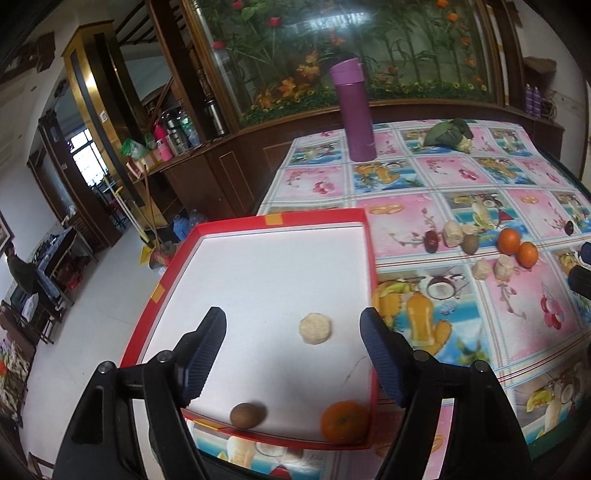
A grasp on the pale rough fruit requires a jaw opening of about 1.2 in.
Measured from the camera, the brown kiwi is 5.6 in away.
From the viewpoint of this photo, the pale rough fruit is 7.5 in away.
